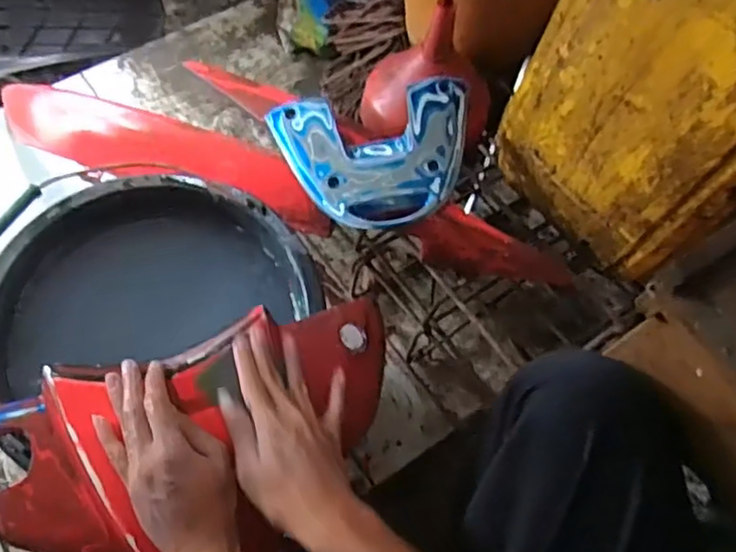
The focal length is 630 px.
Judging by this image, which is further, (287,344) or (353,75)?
(353,75)

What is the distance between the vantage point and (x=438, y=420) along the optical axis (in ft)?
2.661

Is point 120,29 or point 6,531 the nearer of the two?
point 6,531

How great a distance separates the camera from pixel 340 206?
613 millimetres

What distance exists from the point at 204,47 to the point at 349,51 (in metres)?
0.268

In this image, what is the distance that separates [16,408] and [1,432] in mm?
23

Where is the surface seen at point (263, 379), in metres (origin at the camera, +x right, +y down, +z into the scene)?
(-0.088, 0.086, 0.505)

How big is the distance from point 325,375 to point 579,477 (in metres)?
0.210

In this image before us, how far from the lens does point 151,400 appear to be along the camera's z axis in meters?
0.455

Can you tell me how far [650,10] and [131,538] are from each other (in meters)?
0.550

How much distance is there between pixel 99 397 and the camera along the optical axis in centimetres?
47.7

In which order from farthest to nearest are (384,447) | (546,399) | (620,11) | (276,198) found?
(384,447)
(276,198)
(620,11)
(546,399)

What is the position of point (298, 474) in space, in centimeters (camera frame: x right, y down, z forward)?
(-5.2, 14.5, 44.7)

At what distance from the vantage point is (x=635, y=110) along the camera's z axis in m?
0.528

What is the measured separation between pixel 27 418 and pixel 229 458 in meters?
0.177

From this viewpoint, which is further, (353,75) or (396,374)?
(353,75)

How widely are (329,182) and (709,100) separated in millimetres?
312

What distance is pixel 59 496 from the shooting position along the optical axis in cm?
46.8

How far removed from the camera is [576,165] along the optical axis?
1.998ft

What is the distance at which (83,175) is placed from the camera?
749 millimetres

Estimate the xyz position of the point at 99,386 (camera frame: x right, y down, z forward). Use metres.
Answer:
(-0.218, 0.090, 0.478)

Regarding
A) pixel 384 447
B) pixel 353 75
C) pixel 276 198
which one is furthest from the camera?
pixel 353 75

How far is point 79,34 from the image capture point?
1.034 m
